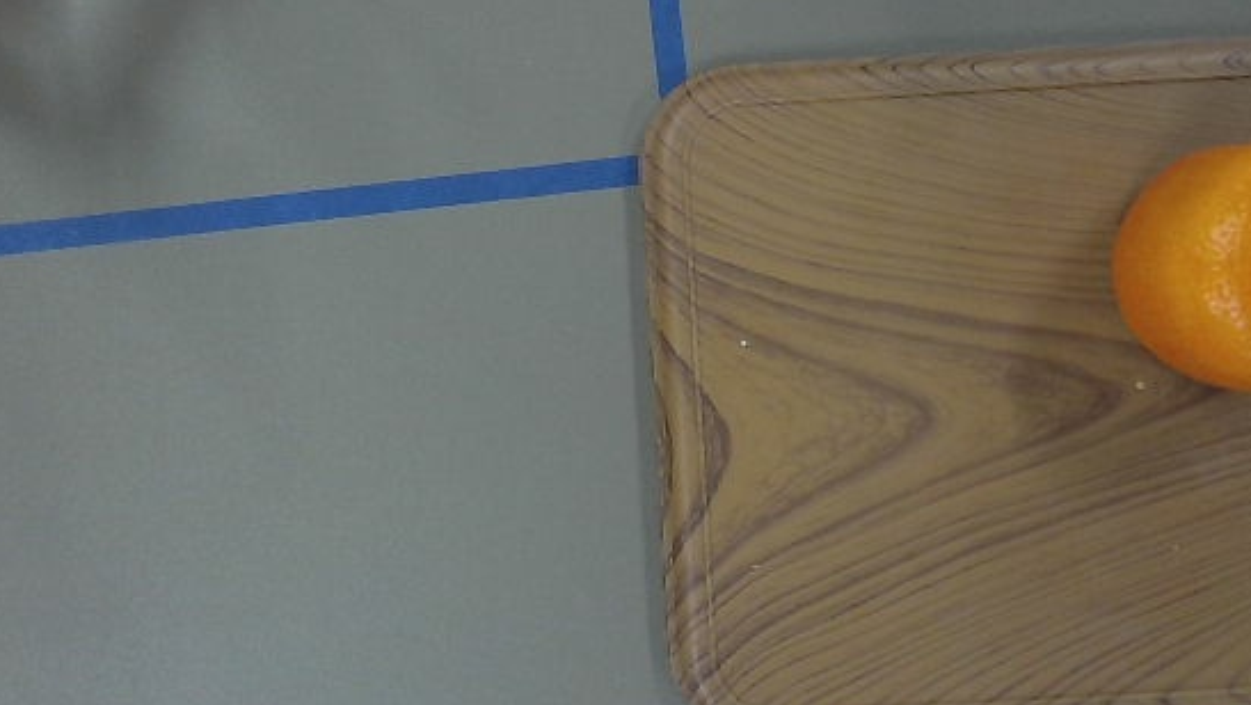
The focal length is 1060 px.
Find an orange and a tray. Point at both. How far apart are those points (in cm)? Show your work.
Orange: pixel (1226, 282), depth ≈ 28.7 cm
Tray: pixel (957, 516), depth ≈ 33.6 cm
Offset across the image ≈ 9.6 cm
Depth offset = 33.6 - 28.7 = 4.9 cm
Total distance = √(offset across the image² + depth offset²) = √(9.6² + 4.9²) = 10.8 cm
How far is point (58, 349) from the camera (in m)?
0.351
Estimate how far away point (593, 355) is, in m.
0.349
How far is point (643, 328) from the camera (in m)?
0.349
